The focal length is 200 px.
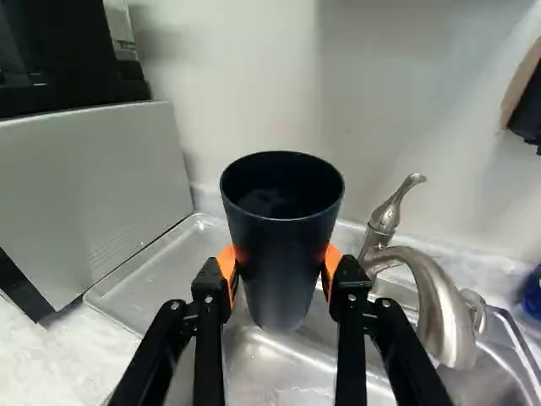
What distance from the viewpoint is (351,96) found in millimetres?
380

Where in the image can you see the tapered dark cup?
(284,254)

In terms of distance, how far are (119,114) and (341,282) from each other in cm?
44.4

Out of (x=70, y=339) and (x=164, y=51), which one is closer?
(x=70, y=339)

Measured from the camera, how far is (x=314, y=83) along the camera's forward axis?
15.37 inches

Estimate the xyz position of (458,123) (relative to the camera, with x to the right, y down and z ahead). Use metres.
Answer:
(0.315, -0.153, 0.345)

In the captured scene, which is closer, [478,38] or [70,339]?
[478,38]

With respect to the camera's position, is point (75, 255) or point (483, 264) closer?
point (75, 255)

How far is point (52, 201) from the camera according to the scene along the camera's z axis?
29.1 centimetres

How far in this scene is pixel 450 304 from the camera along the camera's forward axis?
196 mm

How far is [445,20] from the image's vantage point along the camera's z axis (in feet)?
0.959

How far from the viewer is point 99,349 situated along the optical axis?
31.7 centimetres

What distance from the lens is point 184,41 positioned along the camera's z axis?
0.433m

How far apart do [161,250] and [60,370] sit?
257 millimetres

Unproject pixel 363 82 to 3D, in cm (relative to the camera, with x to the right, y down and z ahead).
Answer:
(15.5, -23.4, 36.3)

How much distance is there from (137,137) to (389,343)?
1.589ft

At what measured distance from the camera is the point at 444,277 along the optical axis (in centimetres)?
21.5

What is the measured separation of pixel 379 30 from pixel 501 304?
0.605 m
